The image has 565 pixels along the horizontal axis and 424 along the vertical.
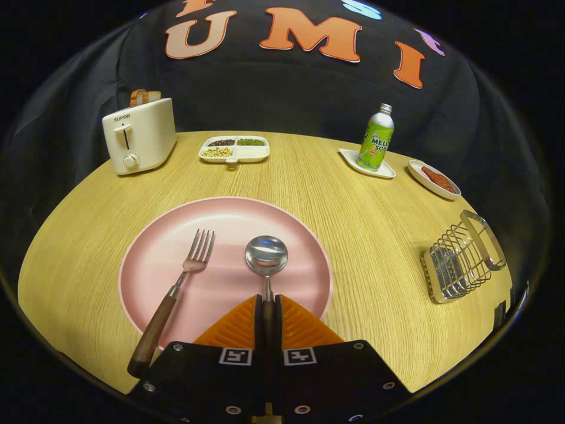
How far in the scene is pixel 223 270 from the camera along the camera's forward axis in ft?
0.59

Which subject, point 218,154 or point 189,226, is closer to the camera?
point 189,226

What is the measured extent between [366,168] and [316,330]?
438 millimetres

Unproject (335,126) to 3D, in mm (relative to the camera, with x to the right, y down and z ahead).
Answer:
(209, -383, 664)

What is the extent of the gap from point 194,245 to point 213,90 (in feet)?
2.29

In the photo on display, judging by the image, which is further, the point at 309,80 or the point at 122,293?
the point at 309,80

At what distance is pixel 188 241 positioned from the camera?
200 millimetres

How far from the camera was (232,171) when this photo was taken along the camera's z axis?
14.06 inches

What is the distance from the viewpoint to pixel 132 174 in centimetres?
32.6

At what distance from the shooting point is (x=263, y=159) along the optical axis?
416mm

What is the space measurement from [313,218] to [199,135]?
513 mm

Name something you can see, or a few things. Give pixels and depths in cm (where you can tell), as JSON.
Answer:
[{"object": "small white dish", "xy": [381, 173], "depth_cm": 42.6}, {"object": "cream toaster", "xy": [139, 135], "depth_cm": 26.4}, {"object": "wire holder", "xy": [462, 258]}, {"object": "plate", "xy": [163, 258], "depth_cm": 17.3}, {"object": "spoon", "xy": [268, 258]}, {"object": "round table", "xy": [358, 235], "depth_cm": 25.0}]

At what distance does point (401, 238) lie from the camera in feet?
0.83

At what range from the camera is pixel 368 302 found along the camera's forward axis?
16.7 cm

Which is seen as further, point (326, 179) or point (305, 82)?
point (305, 82)

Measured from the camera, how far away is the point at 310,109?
0.62 meters

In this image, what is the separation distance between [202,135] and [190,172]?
0.29m

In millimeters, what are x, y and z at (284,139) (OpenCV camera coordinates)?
(9, -257, 561)
